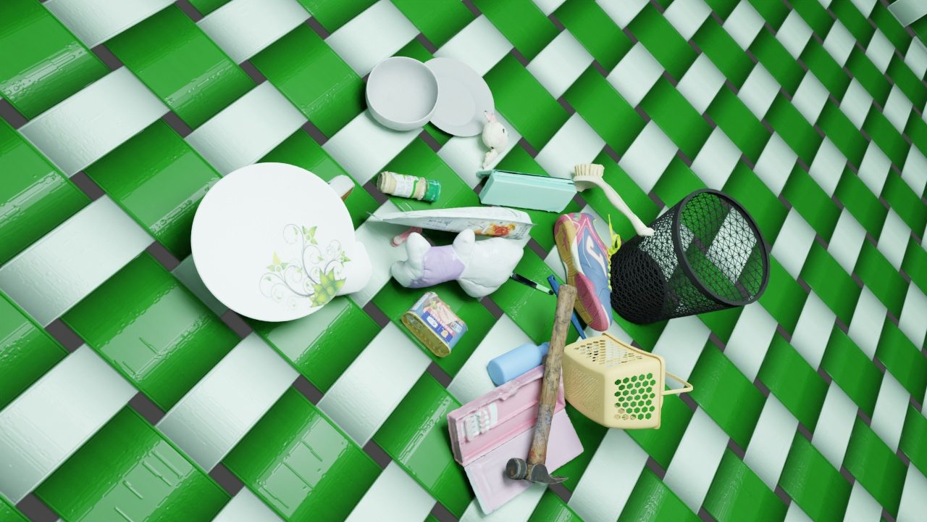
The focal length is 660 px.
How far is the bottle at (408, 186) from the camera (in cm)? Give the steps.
Edges: (376, 181), (440, 192)
True size parallel to the image plane ~ 11.4 cm
Size in pixels = sqrt((440 - 376)**2 + (192 - 181)**2) = 65 px
Depth = focal length * true size / size in pixels = 660 * 11.4 / 65 = 115.8 cm
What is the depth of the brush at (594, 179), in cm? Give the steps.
Edges: (582, 164), (639, 235)
True size parallel to the image plane ~ 17.5 cm
Size in pixels = sqrt((639 - 582)**2 + (235 - 164)**2) = 91 px
Depth = focal length * true size / size in pixels = 660 * 17.5 / 91 = 126.9 cm
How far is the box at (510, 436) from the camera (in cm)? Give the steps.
Edges: (454, 459), (565, 401)
True size parallel to the image plane ~ 21.0 cm
Size in pixels = sqrt((565 - 454)**2 + (459 - 401)**2) = 125 px
Depth = focal length * true size / size in pixels = 660 * 21.0 / 125 = 110.9 cm
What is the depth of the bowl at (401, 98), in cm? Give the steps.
Edges: (401, 56), (401, 131)
True size parallel to the image plane ~ 13.6 cm
Size in pixels = 131 - 56 = 75 px
Depth = focal length * true size / size in pixels = 660 * 13.6 / 75 = 119.7 cm
